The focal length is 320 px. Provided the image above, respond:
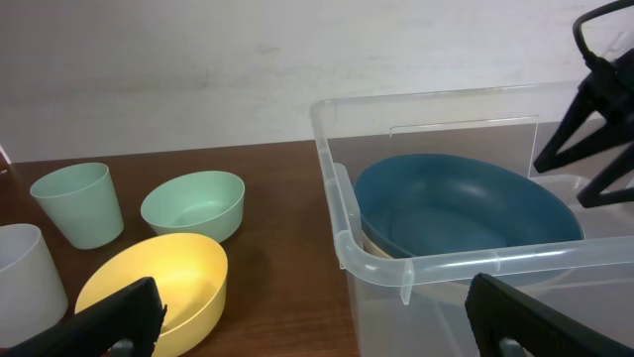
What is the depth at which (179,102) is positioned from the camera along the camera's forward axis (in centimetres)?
57.7

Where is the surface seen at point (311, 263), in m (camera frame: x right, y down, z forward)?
(-0.007, 0.089, 0.340)

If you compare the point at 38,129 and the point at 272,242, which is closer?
the point at 272,242

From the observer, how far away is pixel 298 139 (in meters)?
0.625

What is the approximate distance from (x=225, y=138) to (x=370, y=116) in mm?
332

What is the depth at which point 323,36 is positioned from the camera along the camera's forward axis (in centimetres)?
53.8

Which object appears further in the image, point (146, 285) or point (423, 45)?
point (423, 45)

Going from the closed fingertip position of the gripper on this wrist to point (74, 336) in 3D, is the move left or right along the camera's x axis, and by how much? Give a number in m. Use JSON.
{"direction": "left", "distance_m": 0.047}

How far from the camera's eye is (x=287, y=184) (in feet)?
1.585

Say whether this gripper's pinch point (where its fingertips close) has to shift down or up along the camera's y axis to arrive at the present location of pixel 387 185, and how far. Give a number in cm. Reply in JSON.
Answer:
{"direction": "up", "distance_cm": 2.6}

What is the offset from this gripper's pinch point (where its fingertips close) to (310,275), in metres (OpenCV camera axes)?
(-0.007, 0.063, 0.229)

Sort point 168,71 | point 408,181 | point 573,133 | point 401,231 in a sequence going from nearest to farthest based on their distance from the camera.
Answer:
1. point 573,133
2. point 401,231
3. point 408,181
4. point 168,71

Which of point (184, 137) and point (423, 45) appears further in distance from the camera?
point (184, 137)

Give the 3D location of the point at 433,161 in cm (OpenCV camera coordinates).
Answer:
(13.9, -2.2, 38.7)

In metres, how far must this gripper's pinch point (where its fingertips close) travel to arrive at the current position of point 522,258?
0.127

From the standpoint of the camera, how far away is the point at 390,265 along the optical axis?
163 mm

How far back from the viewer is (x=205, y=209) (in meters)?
0.424

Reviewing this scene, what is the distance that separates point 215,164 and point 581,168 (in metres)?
0.553

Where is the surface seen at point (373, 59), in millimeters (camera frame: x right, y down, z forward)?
(98, -209, 562)

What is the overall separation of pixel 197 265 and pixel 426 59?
1.633 ft

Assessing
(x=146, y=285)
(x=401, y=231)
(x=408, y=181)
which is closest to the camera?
(x=146, y=285)

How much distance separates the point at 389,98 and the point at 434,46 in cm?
25.8

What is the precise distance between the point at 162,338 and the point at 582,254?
0.263 m

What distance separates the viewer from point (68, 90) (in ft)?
1.839

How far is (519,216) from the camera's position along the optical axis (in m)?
0.337

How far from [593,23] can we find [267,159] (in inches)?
24.25

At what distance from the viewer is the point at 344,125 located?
0.389 m
